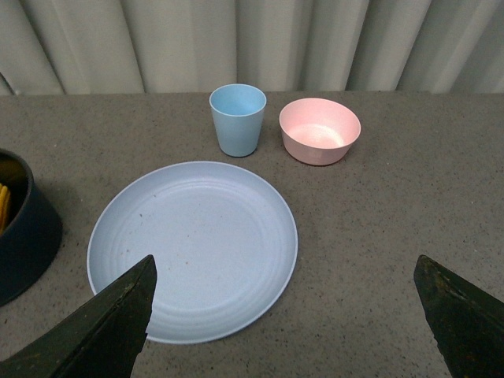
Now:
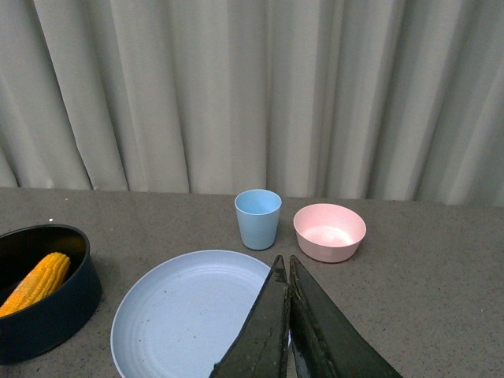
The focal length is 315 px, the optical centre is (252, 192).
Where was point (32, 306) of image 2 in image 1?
out of view
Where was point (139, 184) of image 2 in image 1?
[77, 85]
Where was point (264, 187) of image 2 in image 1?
[234, 81]
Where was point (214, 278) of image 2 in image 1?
[196, 194]
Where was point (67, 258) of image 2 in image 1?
[4, 188]
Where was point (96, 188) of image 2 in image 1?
[19, 93]
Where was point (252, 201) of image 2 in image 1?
[230, 99]
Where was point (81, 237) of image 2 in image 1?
[15, 160]
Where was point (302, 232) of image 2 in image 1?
[289, 133]
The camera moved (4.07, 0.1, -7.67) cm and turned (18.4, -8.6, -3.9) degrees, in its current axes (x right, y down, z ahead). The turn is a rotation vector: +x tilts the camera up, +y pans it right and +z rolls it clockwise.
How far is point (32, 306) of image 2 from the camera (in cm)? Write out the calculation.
Same point in image 1: out of view, so can't triangulate
Depth by eye ≈ 33.9 cm
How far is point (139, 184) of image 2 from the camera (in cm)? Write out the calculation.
Same point in image 1: (77, 85)
Lens distortion: small
With the camera's turn undone = (77, 85) rotated by (-18.4, 8.6, 3.9) degrees = (146, 185)
Shift in x = 146 - 139 = 7 px, too small to triangulate
Depth by eye ≈ 71.4 cm
